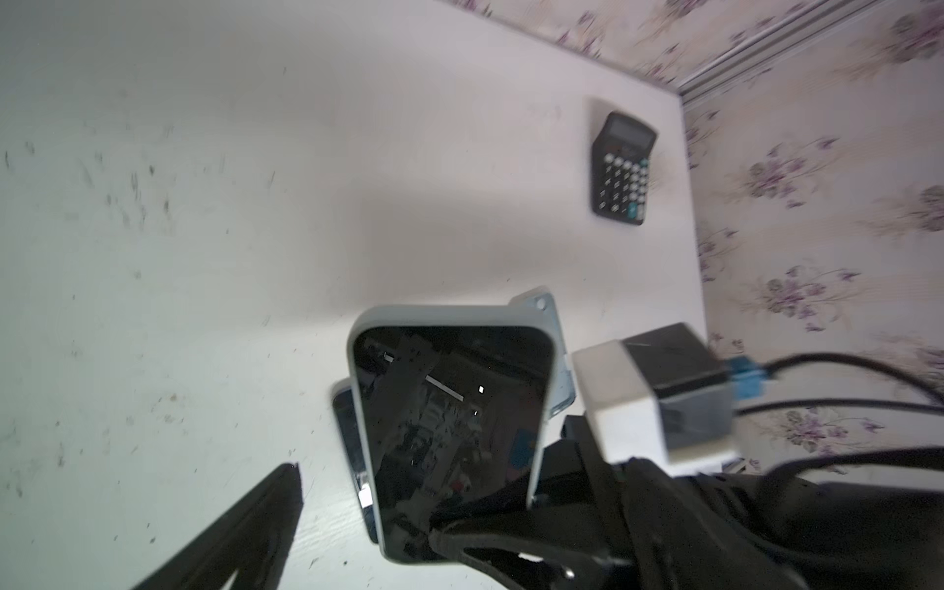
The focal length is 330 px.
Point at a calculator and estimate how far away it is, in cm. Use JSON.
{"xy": [624, 142], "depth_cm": 52.1}
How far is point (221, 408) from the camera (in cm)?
27.5
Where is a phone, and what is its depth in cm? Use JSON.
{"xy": [450, 369], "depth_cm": 12.1}
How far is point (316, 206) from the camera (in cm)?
32.1
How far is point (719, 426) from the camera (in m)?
0.111
